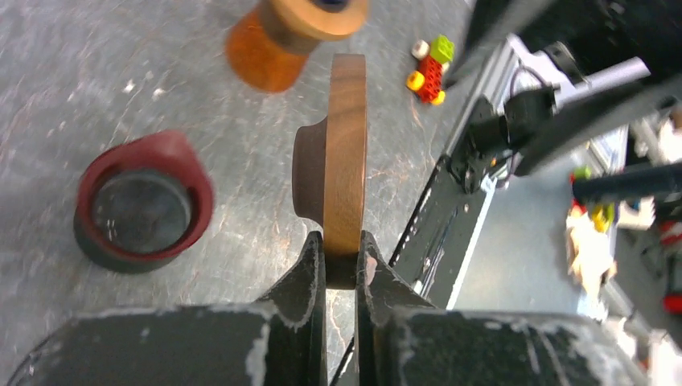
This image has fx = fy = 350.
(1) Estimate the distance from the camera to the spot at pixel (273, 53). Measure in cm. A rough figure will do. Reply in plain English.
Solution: Somewhere near 35cm.
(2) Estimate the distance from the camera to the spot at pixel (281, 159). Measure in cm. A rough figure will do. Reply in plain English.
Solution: Somewhere near 40cm.
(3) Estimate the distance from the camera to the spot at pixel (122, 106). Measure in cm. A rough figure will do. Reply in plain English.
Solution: Somewhere near 32cm.
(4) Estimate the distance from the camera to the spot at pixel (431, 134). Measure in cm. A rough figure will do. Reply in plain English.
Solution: Somewhere near 56cm.
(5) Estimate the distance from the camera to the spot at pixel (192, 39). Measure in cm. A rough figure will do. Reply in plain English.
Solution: Somewhere near 37cm.
